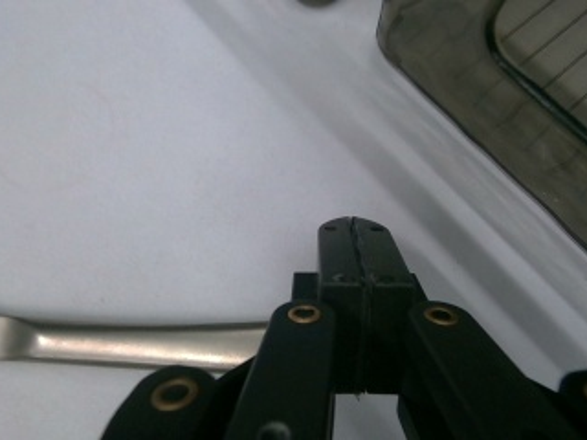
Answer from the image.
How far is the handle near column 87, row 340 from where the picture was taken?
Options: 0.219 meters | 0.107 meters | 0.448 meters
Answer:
0.107 meters
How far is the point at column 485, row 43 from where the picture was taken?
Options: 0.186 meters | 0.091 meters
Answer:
0.091 meters
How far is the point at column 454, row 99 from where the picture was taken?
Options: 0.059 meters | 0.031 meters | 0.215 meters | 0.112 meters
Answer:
0.112 meters
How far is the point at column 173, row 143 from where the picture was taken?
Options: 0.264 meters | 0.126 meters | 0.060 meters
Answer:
0.126 meters
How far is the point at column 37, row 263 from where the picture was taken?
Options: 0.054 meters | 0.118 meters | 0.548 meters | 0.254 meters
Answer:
0.118 meters
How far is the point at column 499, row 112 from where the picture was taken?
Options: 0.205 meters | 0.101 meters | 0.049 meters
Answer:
0.101 meters
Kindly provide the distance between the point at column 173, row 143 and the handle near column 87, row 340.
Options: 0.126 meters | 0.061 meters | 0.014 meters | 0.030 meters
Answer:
0.061 meters
